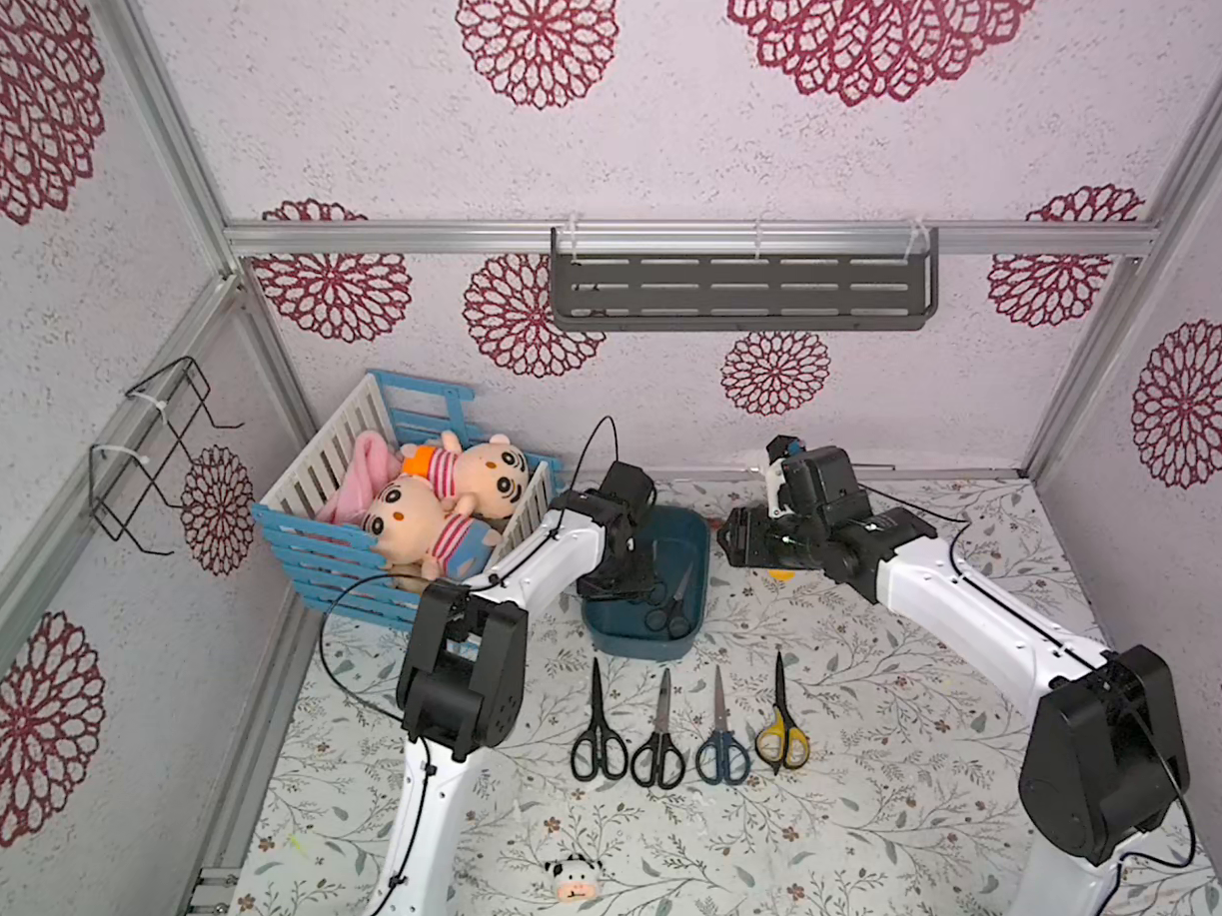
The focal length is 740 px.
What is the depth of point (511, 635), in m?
0.602
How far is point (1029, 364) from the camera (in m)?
1.145
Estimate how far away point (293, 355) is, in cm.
109.7
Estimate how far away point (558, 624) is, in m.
1.055
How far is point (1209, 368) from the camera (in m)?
0.906
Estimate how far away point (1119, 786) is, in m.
0.489
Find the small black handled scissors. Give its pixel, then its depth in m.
(677, 625), 1.048 m
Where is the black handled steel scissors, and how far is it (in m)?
(659, 759), 0.923 m
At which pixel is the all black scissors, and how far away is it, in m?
(599, 749), 0.930 m
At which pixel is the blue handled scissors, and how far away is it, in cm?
(723, 755), 92.8 cm
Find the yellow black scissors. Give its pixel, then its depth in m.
(780, 742), 0.935 m
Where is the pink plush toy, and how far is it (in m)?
(377, 466), 1.059 m
